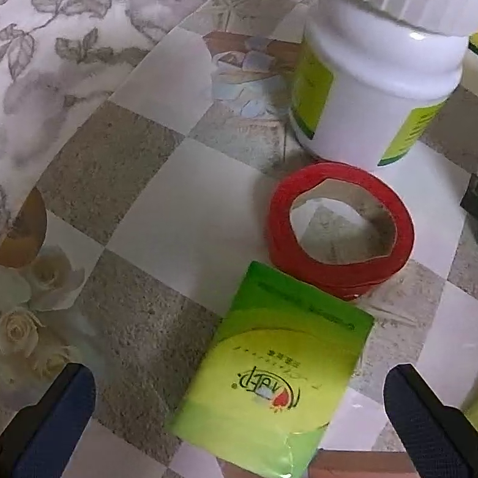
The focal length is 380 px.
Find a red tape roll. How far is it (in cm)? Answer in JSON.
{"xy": [346, 281], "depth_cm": 12.9}
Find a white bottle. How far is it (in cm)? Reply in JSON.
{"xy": [390, 24], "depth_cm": 8.1}
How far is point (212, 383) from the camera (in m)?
0.112
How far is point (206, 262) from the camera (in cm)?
14.6
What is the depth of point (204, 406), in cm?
11.0
